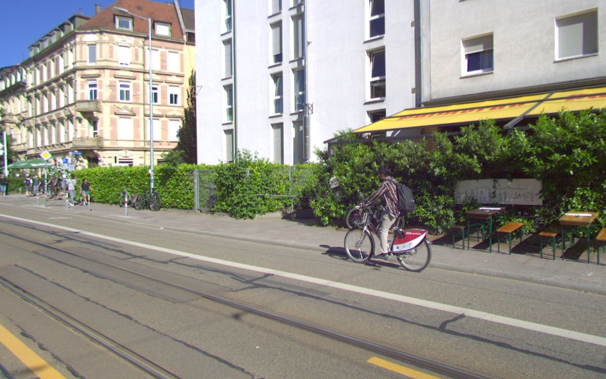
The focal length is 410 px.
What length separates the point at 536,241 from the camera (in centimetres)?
841

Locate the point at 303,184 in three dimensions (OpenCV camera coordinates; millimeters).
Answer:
(17, -211, 17096)

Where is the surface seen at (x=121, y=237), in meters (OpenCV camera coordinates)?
(-4.51, 1.15, 10.40)

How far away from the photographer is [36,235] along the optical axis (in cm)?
1064

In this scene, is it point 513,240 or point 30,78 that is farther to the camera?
point 30,78

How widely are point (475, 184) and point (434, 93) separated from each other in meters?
7.56

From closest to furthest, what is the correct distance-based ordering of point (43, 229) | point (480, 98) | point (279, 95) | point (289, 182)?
point (43, 229) → point (480, 98) → point (289, 182) → point (279, 95)

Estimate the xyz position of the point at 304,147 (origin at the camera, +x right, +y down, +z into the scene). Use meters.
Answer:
(0.11, -2.00, 19.94)

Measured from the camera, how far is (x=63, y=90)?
4347 cm

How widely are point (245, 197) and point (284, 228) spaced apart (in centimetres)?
330

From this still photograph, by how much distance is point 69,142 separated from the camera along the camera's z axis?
138ft

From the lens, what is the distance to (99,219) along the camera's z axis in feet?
50.6

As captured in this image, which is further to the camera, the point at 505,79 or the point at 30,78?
the point at 30,78

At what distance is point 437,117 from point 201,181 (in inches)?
392

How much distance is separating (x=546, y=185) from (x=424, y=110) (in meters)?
5.86

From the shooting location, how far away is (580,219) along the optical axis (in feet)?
22.7

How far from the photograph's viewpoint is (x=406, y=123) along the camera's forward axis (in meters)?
11.6

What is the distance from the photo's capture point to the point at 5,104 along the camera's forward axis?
5913 centimetres

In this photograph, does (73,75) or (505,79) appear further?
(73,75)

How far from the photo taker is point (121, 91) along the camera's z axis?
45.8m

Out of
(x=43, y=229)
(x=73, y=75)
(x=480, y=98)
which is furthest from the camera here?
(x=73, y=75)

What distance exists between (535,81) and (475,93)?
1.95 meters

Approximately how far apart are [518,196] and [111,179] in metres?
20.1
